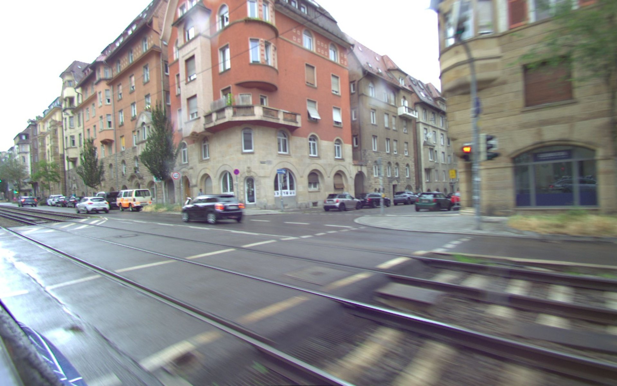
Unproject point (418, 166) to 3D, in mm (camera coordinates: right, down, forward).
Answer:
(18572, -3965, 51701)

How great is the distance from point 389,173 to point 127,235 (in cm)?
3661

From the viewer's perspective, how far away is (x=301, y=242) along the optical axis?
9084mm

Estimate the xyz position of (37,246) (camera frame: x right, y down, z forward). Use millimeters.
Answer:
(-8640, 1731, 10417)

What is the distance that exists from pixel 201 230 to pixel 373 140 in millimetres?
32061

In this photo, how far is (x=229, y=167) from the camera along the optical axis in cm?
2647

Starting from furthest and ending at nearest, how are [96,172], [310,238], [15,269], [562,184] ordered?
[96,172]
[562,184]
[310,238]
[15,269]

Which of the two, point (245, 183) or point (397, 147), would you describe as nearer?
point (245, 183)

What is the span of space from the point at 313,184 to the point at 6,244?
77.6 feet

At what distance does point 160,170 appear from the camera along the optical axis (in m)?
26.6

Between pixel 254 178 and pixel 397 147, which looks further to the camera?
pixel 397 147

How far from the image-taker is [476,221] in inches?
498

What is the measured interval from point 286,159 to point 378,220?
1378 centimetres

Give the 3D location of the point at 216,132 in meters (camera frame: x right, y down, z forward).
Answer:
(-7.49, -4.91, 27.36)

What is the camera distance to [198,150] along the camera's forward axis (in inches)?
1163

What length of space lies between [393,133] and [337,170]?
48.3ft

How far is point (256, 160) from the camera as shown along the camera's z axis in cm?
2579

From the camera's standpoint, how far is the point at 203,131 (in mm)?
27084

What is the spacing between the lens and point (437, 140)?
189 feet

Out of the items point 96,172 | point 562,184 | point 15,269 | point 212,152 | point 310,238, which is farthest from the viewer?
point 96,172

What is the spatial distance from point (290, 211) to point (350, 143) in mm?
12578

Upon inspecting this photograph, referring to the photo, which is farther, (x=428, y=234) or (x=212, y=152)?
(x=212, y=152)

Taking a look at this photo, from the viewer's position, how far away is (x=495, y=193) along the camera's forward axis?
45.1ft
